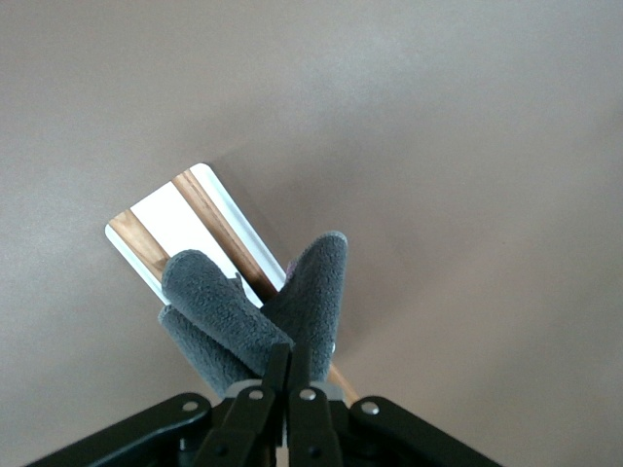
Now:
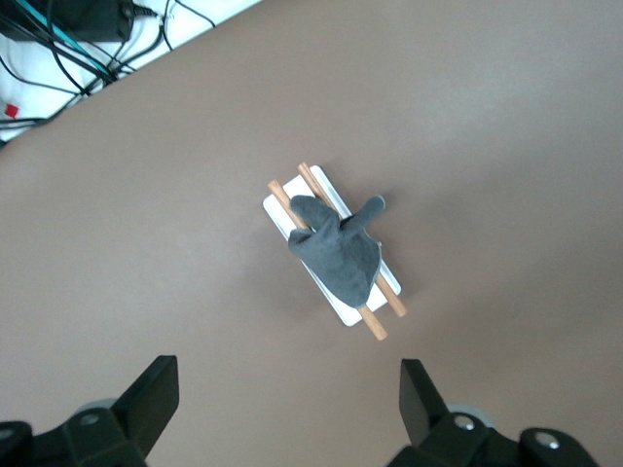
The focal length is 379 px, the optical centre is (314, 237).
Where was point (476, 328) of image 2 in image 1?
[422, 379]
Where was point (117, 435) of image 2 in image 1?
on the gripper
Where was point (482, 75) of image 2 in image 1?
[441, 41]
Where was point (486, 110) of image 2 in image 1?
[444, 92]
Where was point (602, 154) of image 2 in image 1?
[555, 158]
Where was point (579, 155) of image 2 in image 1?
[535, 159]
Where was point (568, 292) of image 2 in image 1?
[516, 321]
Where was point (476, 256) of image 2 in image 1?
[426, 289]
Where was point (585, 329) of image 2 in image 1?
[527, 359]
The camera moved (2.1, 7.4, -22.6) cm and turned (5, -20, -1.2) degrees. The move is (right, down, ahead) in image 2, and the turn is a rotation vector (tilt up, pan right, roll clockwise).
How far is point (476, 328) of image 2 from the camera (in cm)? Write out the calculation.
In image 1: (422, 379)
Lens distortion: small
Without the rotation = (422, 379) rotated by (-5, 20, 1.2) degrees = (593, 455)
Disparity in y = 455 - 328 = 127 px
Pixels from centre = 455 - 237 = 218 px
Depth = (focal length · move down - pixels from centre · move ahead) / disparity = (379 · 7.4 - 218 · (-22.6)) / 127 = (2804.6 - (-4926.8)) / 127 = 7731.4 / 127 = 60.9 cm
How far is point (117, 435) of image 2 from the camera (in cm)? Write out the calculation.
In image 1: it moves with the camera, so can't triangulate
Depth ≈ 10.2 cm
